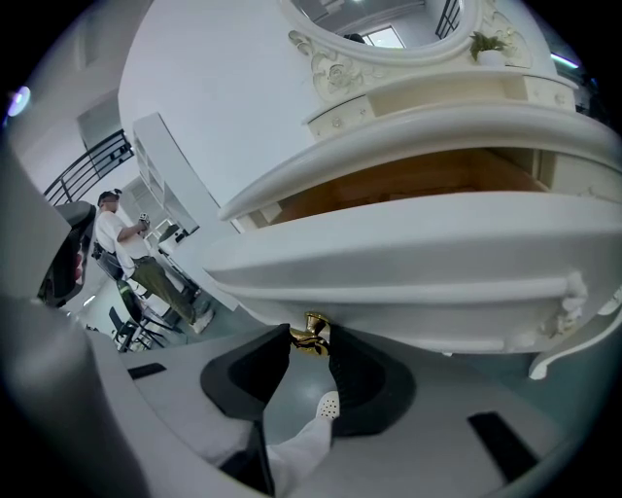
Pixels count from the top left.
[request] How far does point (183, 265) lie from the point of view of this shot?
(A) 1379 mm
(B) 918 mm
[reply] (B)
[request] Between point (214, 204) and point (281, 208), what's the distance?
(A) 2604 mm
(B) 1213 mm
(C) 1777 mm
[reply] (B)
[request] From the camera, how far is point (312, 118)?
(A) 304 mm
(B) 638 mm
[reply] (A)
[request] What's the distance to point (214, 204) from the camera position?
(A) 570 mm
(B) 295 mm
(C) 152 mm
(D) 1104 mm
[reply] (D)
